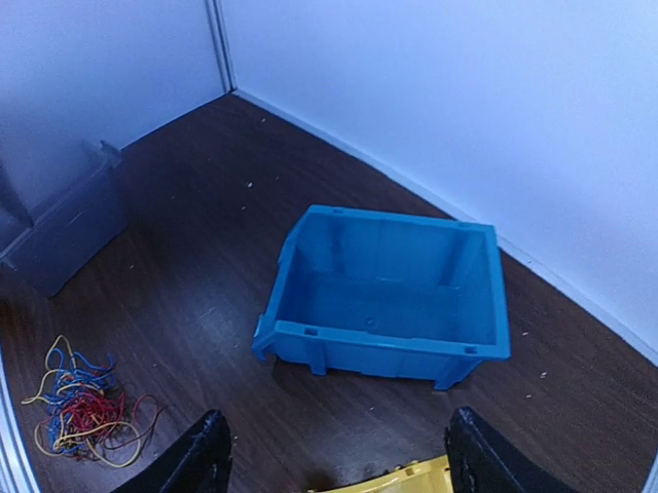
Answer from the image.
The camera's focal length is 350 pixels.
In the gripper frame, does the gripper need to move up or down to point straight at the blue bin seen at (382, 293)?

down

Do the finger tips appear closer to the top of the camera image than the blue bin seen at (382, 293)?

no

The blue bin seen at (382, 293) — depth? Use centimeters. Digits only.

42.9

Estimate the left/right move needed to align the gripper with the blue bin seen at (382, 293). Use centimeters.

5.8 right

